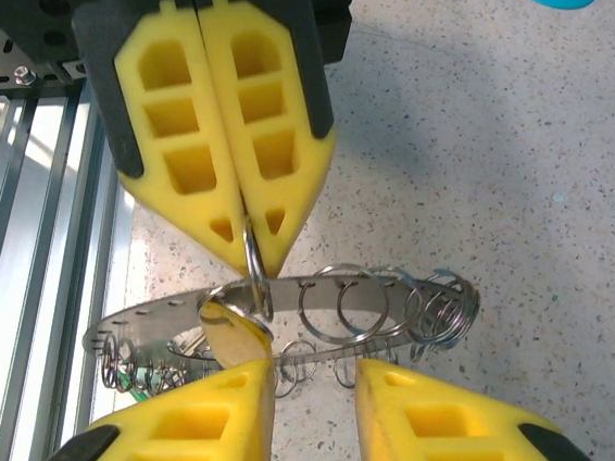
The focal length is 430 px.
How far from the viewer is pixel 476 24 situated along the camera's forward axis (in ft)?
1.169

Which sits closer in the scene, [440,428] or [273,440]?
[440,428]

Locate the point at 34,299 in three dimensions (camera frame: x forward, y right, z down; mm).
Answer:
(246, -159, 40)

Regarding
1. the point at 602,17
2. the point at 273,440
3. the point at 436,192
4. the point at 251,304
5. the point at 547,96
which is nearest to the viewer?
the point at 251,304

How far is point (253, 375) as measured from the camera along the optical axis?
0.082m

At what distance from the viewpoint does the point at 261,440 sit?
2.96 inches

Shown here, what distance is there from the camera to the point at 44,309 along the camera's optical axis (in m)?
0.244

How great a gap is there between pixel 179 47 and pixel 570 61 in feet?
1.181

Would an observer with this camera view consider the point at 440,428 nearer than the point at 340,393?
Yes

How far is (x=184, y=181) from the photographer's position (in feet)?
0.341

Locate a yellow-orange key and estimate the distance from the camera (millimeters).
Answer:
(228,333), 114 millimeters

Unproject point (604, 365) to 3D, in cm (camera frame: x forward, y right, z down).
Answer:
(23.7, 16.6, 7.6)

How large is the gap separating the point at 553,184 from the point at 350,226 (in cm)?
14.5

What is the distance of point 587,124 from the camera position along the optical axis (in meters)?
0.311

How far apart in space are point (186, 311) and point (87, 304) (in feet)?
0.536

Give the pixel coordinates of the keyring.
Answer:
[154, 321]

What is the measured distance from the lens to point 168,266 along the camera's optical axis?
256 millimetres

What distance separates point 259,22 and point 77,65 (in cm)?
7.2

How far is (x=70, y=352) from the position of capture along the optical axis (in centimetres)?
23.6
